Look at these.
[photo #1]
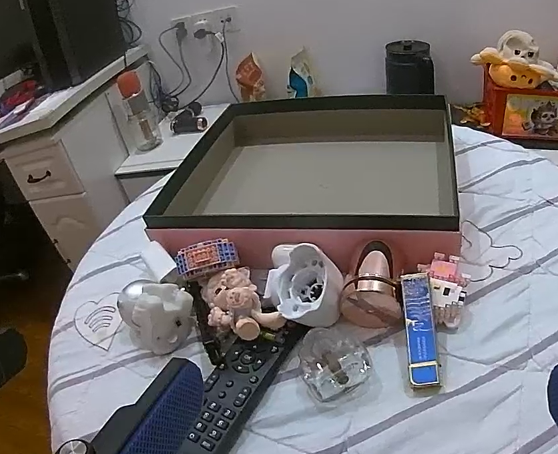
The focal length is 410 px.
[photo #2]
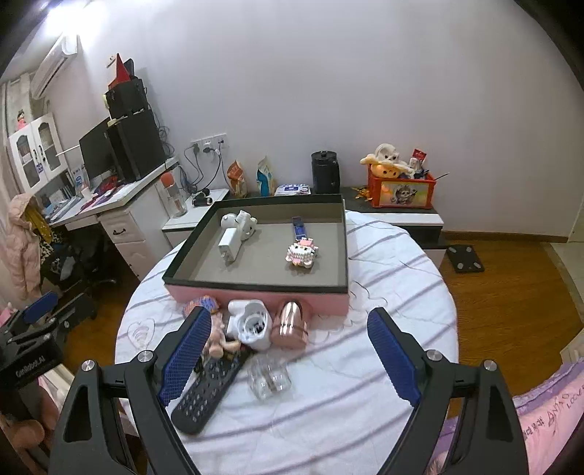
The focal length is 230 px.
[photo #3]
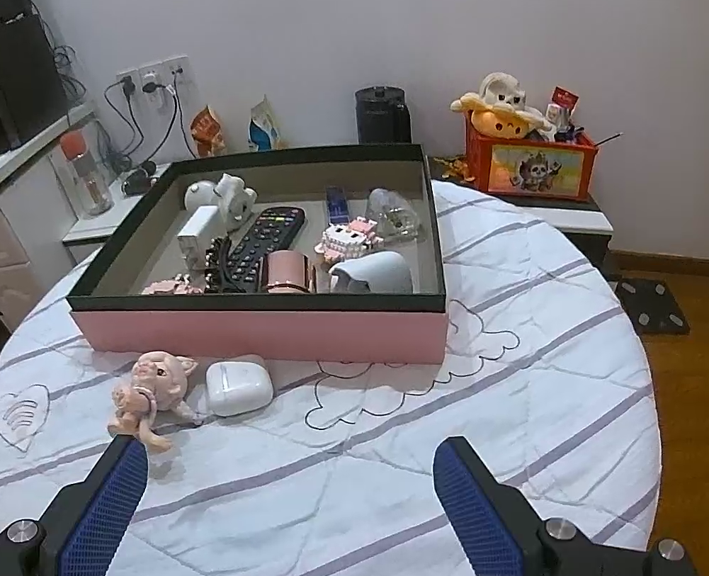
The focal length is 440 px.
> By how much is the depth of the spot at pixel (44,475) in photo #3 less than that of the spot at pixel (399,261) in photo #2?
4.7 in
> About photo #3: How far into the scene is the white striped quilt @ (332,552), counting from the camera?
Roughly 7.7 in
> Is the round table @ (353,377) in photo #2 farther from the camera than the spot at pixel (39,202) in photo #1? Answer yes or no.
No
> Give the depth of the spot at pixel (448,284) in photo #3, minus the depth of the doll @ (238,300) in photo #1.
2.6 in
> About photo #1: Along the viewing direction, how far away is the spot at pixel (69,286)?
Roughly 16.5 in
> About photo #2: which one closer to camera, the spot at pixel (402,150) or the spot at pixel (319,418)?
The spot at pixel (319,418)
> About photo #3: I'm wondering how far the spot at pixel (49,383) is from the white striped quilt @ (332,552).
Roughly 10.4 in
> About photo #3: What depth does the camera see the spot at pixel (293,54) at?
Roughly 42.7 in
